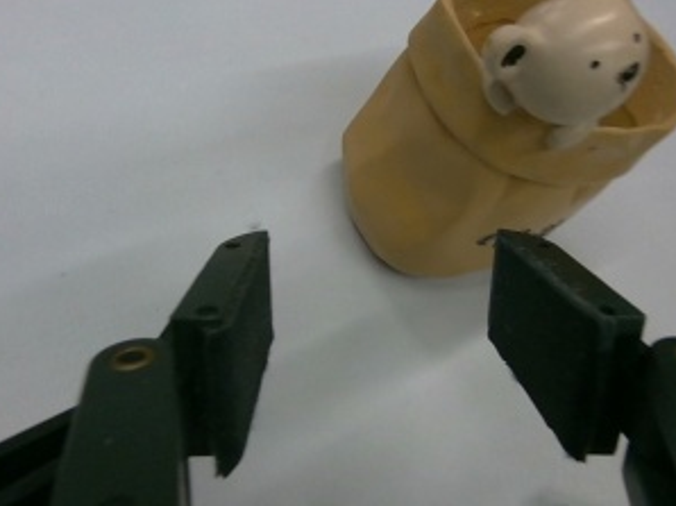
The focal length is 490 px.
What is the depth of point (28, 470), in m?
0.06
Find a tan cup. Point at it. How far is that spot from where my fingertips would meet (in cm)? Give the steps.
Where the fingertips would meet: at (387, 262), depth ≈ 11.2 cm
Tan cup: at (457, 175), depth ≈ 13.2 cm
Forward = object depth - fingertip depth = 13.2 - 11.2 = 2.0 cm
Right of the fingertips ≈ 2.1 cm
Down from the fingertips ≈ -2.2 cm
Distance = sqrt(forward^2 + right^2 + down^2) = sqrt(2.0^2 + 2.1^2 + (-2.2)^2) = 3.6 cm
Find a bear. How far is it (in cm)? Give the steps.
Location: (563, 57)
Opposite edges: (542, 2), (611, 109)
Apparent size = sqrt((611 - 542)^2 + (109 - 2)^2) = 127 px
Physical size ≈ 2.5 cm
Distance from the camera = focal length * physical size / apparent size = 490 * 2.5 / 127 = 9.6 cm
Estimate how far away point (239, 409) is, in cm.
7.4
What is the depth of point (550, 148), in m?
0.11
